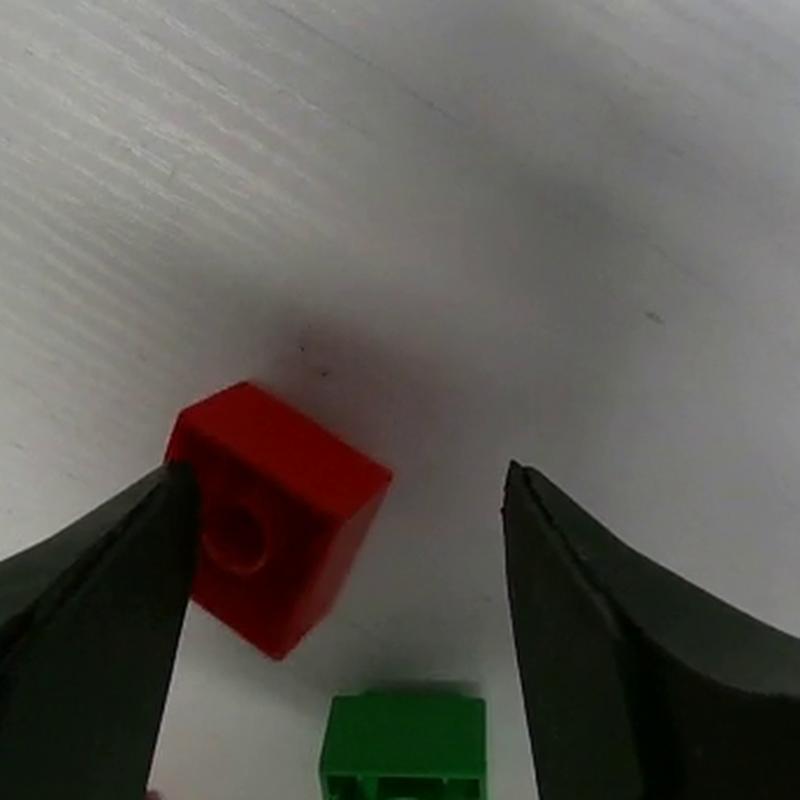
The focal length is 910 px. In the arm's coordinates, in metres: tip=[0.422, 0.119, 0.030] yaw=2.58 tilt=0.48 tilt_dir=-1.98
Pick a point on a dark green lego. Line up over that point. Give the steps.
Dark green lego: pixel (404, 752)
Where the gripper would land: (349, 485)
Gap right in the picture ~ 0.010 m
Gap up in the picture ~ -0.057 m
Picture right, in the arm's axes = (cos(yaw), sin(yaw)) = (cos(2.58), sin(2.58)) = (-0.846, 0.533)
Picture up, in the arm's axes = (-sin(yaw), cos(yaw)) = (-0.533, -0.846)
Move = gap right * picture right + gap up * picture up = 0.010 * (-0.846, 0.533) + (-0.057) * (-0.533, -0.846) = (0.022, 0.054) m
New position = tip + move = (0.422, 0.119) + (0.022, 0.054) = (0.444, 0.173) m
Distance to move = sqrt(0.022**2 + 0.054**2) = 0.058 m
Lined up before the move (within 0.02 m)? 0.058 >= 0.02, so no
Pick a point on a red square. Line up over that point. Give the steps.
Red square: pixel (291, 497)
Where the gripper would land: (349, 485)
Gap right in the picture ~ -0.009 m
Gap up in the picture ~ 0.001 m
Picture right, in the arm's axes = (cos(yaw), sin(yaw)) = (cos(2.58), sin(2.58)) = (-0.846, 0.533)
Picture up, in the arm's axes = (-sin(yaw), cos(yaw)) = (-0.533, -0.846)
Move = gap right * picture right + gap up * picture up = -0.009 * (-0.846, 0.533) + 0.001 * (-0.533, -0.846) = (0.007, -0.006) m
New position = tip + move = (0.422, 0.119) + (0.007, -0.006) = (0.429, 0.113) m
Distance to move = sqrt(0.007**2 + (-0.006)**2) = 0.009 m
Lined up before the move (within 0.02 m)? 0.009 < 0.02, so yes
